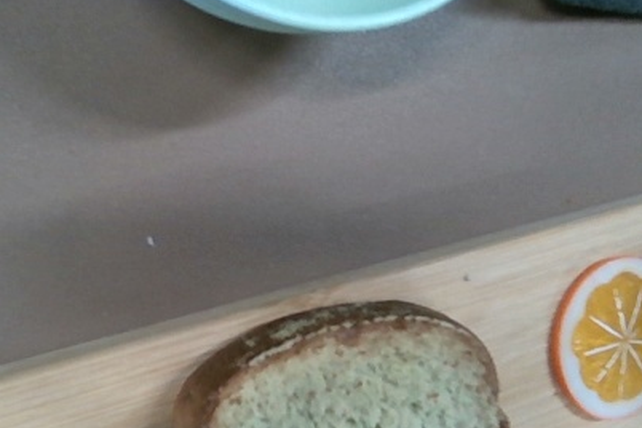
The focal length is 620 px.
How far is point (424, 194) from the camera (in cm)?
20.3
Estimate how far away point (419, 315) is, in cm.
17.5
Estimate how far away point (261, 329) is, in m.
0.172
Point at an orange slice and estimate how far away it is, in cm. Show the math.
Location: (617, 318)
Edges: (615, 257), (615, 417)
Apparent size = 417 - 257 = 160 px
True size ≈ 5.7 cm
Distance = focal length * true size / apparent size = 620 * 5.7 / 160 = 22.1 cm
